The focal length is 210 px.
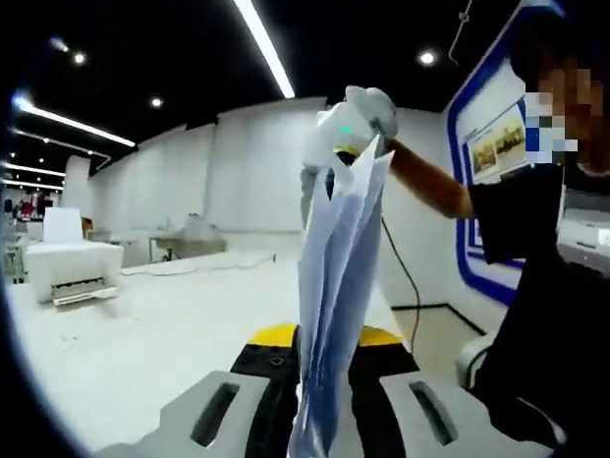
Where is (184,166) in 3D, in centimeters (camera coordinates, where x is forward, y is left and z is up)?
(281.2, 195.4, 99.0)

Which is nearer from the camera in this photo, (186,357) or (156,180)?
(186,357)

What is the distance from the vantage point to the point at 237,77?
2.131m

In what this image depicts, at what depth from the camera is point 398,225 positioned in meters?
2.106

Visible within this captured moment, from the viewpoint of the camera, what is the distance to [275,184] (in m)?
2.495

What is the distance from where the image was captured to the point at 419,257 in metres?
2.034

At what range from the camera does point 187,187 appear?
9.084ft

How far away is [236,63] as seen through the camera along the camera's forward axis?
1.869 m

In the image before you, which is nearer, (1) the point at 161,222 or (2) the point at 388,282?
(2) the point at 388,282

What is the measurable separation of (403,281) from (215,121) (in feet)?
11.355

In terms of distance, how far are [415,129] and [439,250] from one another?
147.1 centimetres

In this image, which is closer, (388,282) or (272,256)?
(272,256)

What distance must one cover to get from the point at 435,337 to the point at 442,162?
74.76 inches

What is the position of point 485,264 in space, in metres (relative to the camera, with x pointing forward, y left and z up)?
(1.265, -1.556, -0.315)

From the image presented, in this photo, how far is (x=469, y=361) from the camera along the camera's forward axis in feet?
0.966

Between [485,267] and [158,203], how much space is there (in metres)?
4.448

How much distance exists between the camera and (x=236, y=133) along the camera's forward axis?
2658 millimetres
